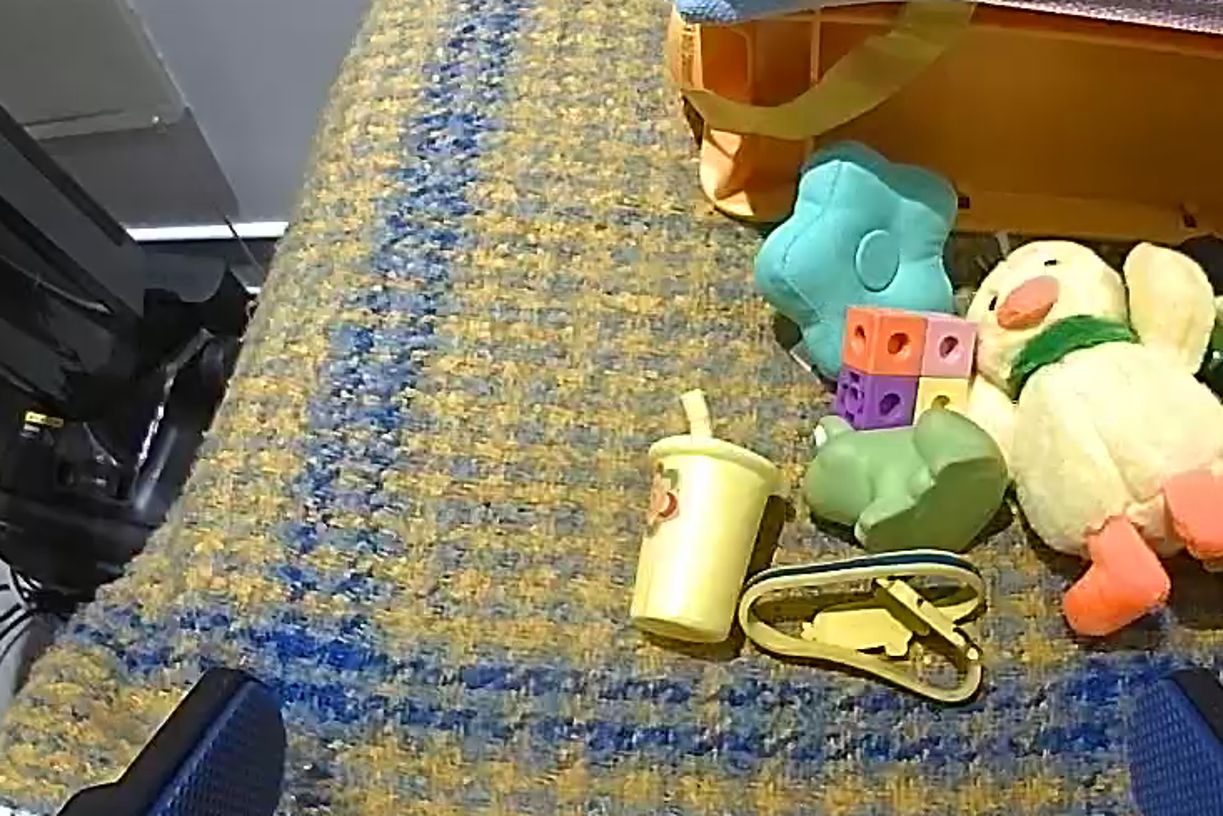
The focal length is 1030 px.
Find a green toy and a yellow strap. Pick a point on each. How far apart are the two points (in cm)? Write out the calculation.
Green toy: at (926, 486), depth ≈ 28.8 cm
Yellow strap: at (861, 79), depth ≈ 31.3 cm
Difference in the image plane ≈ 12.7 cm
Depth difference = 31.3 - 28.8 = 2.5 cm
Straight-line distance = √(difference in the image plane² + depth difference²) = √(12.7² + 2.5²) = 12.9 cm
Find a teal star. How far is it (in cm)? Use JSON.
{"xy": [870, 222], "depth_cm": 33.6}
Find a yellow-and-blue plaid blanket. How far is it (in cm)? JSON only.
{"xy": [406, 523], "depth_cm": 33.4}
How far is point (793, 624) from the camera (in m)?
0.312
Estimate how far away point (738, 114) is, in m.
0.355
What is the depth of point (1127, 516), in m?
0.284
